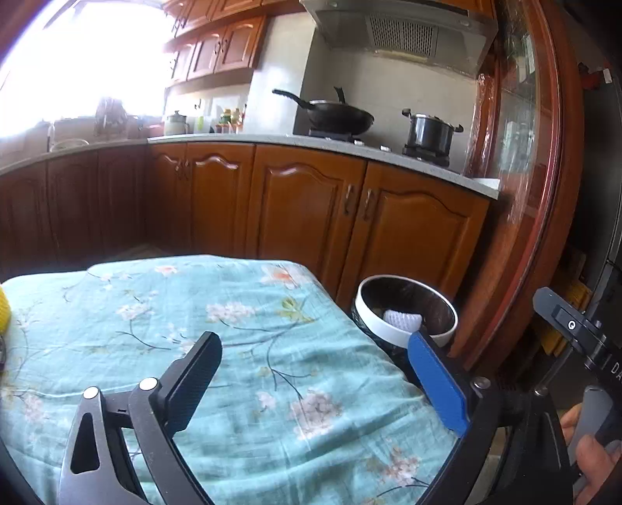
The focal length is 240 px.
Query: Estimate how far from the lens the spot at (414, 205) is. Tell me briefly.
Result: Close to 75.2cm.
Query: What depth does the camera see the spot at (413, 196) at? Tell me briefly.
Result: 74.5cm, roughly.
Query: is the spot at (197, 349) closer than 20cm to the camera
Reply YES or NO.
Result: YES.
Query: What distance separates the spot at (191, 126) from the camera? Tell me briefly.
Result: Roughly 129.9cm.
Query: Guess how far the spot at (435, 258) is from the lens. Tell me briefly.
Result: The camera is 79.2cm from the spot at (435, 258).
